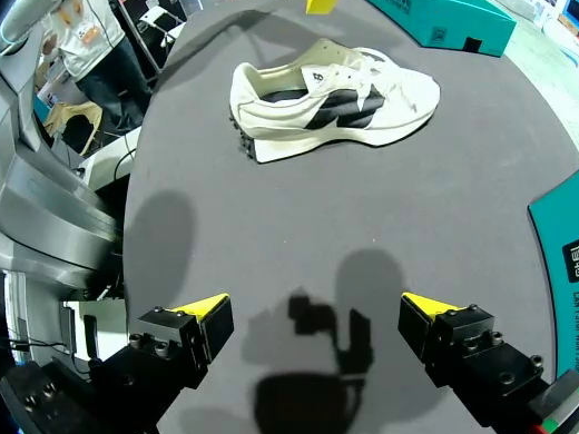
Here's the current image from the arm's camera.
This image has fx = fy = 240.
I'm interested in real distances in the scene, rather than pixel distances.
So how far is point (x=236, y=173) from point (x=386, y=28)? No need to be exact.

~50 cm

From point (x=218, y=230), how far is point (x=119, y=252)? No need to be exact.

~55 cm

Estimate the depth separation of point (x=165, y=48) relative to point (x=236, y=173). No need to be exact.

~106 cm

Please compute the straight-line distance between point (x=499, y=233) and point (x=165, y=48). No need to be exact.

~224 cm

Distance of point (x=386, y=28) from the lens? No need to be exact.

~40 cm

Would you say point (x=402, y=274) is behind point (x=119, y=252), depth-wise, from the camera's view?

no

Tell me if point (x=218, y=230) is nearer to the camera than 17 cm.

no

